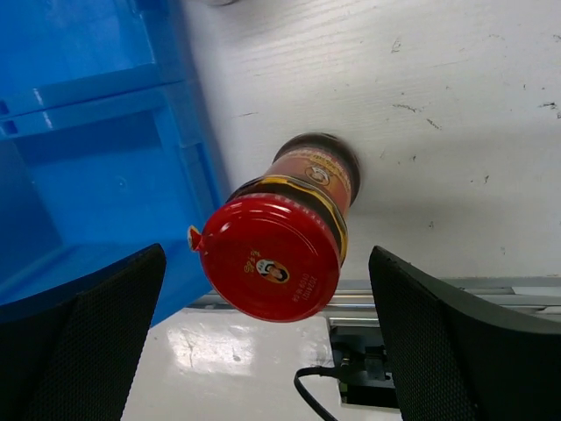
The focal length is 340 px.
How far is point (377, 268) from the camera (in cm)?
13.7
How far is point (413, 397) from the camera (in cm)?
10.0
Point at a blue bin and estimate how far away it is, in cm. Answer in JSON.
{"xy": [108, 177], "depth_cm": 32.8}
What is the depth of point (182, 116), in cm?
23.3
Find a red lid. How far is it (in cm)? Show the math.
Position in the image: (269, 254)
Endpoints: (230, 202), (312, 314)
Apparent size = √((312 - 230)² + (314 - 202)²) = 139 px
Real size ≈ 6.3 cm
Distance from the camera = focal length × real size / apparent size = 340 × 6.3 / 139 = 15.4 cm
